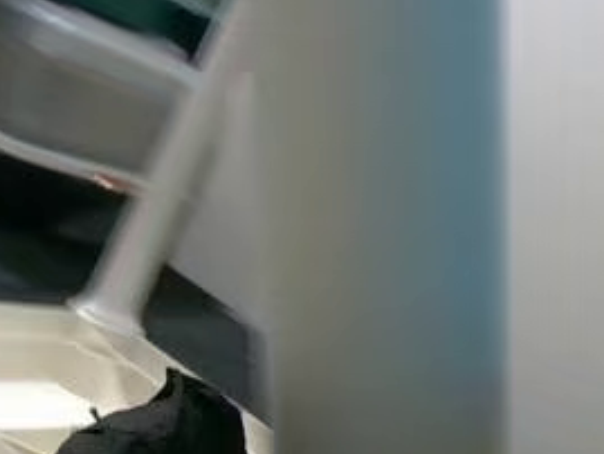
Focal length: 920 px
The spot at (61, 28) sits 78.5 centimetres from the camera.
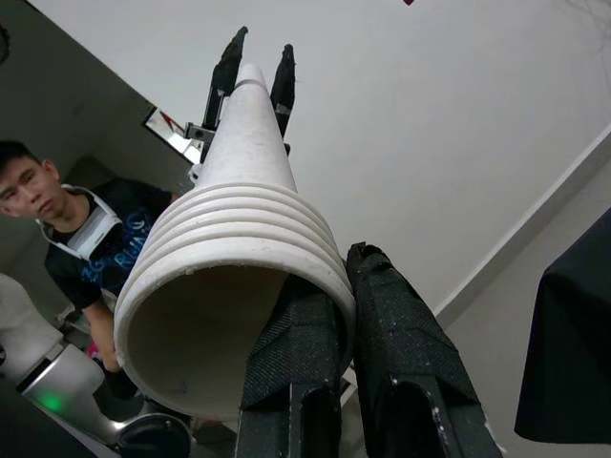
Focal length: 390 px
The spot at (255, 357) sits 6.3 centimetres from the camera.
